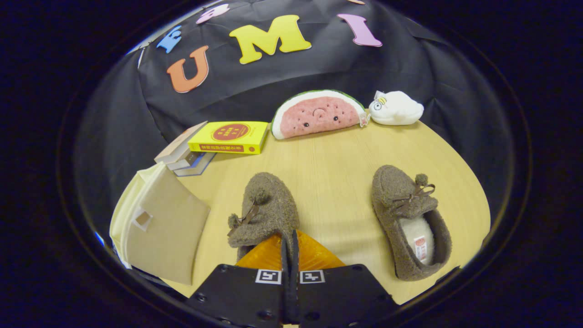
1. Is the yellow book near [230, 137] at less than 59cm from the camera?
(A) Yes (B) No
A
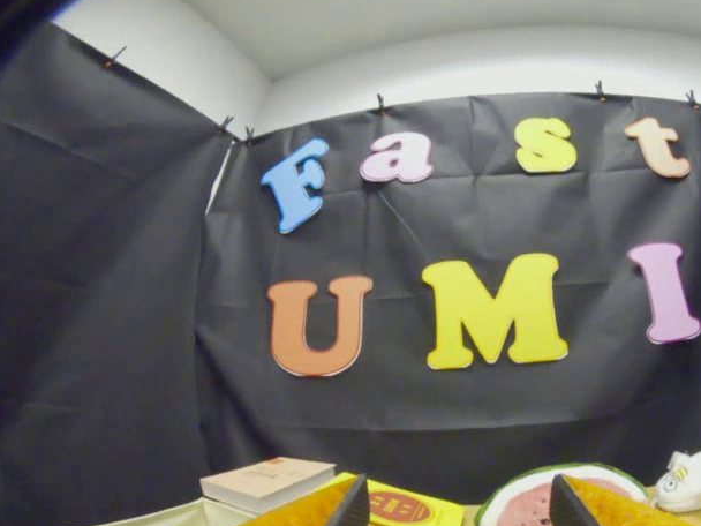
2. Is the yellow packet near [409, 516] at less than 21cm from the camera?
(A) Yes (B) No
B
